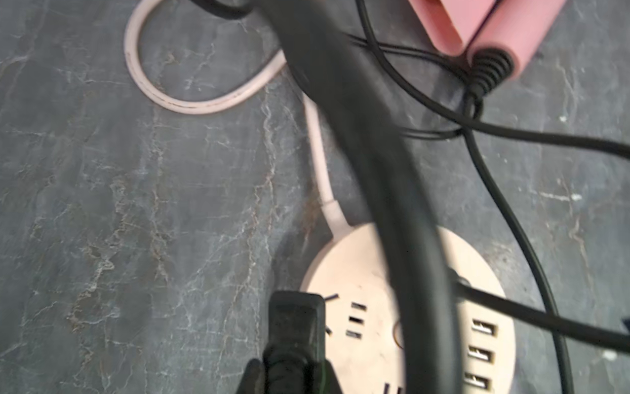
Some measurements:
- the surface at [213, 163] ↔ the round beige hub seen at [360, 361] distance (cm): 13.1
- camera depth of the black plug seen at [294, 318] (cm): 10.7
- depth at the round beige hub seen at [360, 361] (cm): 17.3
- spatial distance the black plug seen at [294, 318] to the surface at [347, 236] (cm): 7.9
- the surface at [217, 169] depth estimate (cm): 20.5
